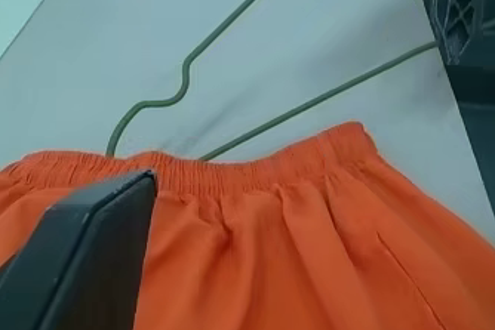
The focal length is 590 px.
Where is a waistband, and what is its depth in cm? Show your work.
Position in the image: (341, 145)
Edge pixels: (22, 183), (375, 150)
Apparent size = √((375 − 22)² + (183 − 150)²) = 355 px
Actual size ≈ 21.1 cm
Distance from the camera = focal length × actual size / apparent size = 590 × 21.1 / 355 = 35.1 cm
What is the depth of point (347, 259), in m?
0.278
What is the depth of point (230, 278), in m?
0.280
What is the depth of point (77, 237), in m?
0.074
